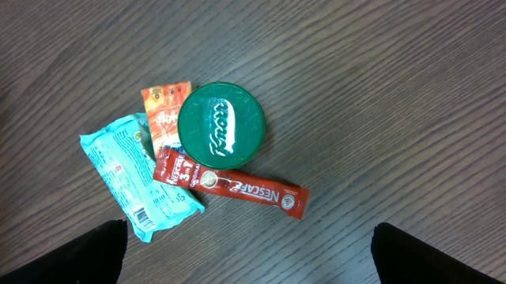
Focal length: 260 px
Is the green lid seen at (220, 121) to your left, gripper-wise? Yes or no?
Yes
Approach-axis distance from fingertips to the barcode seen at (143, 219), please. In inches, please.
About 5.2in.
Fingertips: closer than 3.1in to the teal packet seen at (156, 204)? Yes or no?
No
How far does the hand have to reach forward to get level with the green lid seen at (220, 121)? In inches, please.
Around 4.2in to go.
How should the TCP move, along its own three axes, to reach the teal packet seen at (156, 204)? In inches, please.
You'd move 3.8in left, 3.8in down and 5.4in forward.
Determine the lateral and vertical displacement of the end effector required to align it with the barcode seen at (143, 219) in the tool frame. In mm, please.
Move 112mm left and 113mm down.
